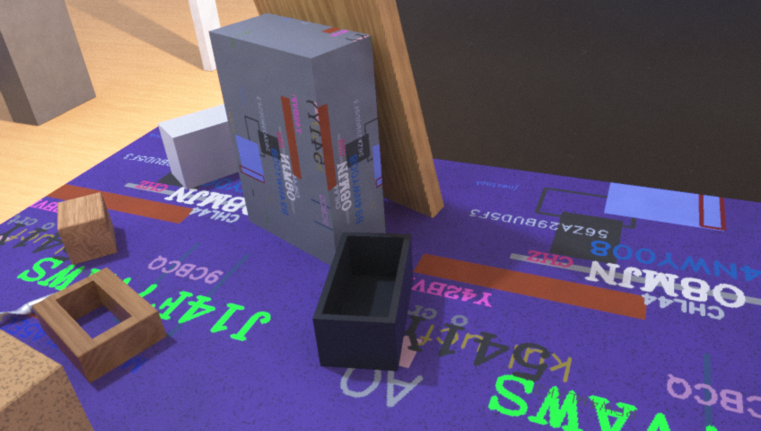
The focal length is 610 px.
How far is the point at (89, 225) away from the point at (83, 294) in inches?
2.5 in
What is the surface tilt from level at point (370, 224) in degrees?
90 degrees
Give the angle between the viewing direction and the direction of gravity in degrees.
57 degrees
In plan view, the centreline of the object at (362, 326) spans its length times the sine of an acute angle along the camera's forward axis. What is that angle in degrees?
82 degrees
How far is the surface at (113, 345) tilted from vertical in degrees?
0 degrees
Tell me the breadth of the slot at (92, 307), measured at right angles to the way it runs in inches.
0.9 in
